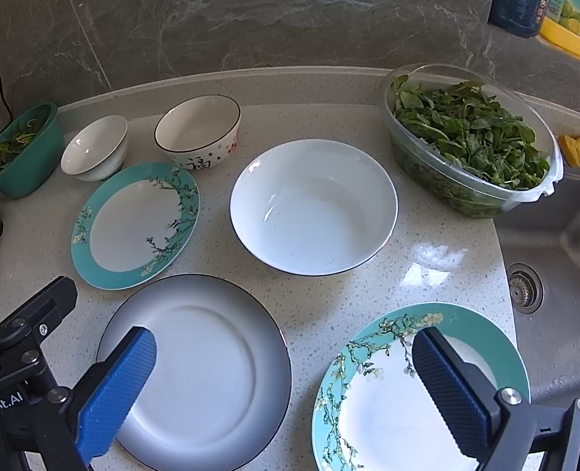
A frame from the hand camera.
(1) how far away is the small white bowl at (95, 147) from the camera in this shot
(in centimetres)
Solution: ~40.8 centimetres
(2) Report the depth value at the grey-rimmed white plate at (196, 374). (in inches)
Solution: ~10.4 inches
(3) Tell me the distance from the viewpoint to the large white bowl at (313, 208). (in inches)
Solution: ~13.6 inches
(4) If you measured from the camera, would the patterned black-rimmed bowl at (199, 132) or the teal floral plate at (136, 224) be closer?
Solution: the teal floral plate
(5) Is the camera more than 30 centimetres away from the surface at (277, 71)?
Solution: yes
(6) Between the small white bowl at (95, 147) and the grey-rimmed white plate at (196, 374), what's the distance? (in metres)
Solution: ~0.377 metres
